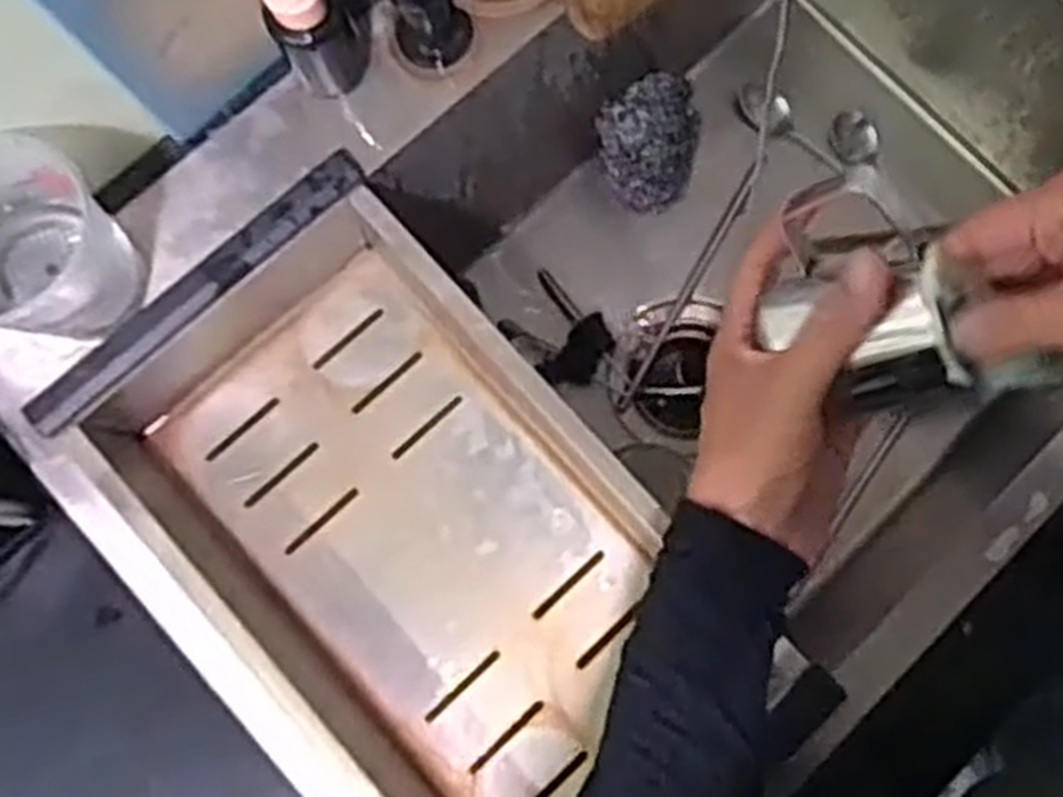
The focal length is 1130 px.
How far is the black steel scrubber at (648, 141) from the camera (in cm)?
79.8
